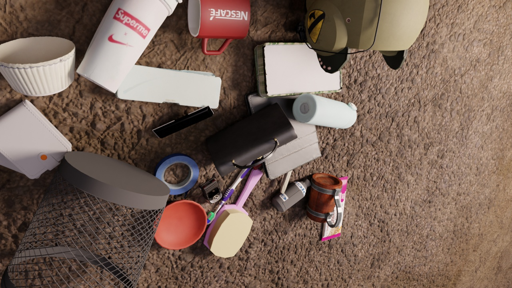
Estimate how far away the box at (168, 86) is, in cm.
70.9
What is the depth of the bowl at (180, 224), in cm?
82.0
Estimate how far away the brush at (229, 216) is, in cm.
88.2
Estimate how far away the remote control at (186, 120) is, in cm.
73.7
